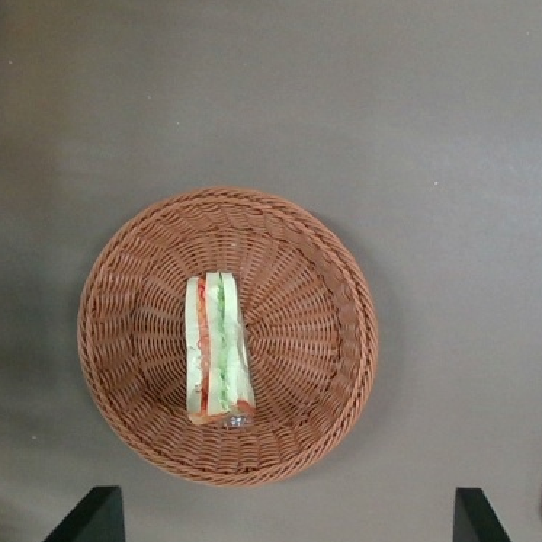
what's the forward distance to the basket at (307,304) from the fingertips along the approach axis It's 16.3 in.
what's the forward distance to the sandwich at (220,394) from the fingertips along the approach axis It's 12.6 in.
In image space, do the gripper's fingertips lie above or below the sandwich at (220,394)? The gripper's fingertips appear below the sandwich at (220,394) in the photo.
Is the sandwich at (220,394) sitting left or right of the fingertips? Left.
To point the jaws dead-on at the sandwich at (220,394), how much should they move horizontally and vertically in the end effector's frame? Shift 3.4 in left and 2.8 in down.
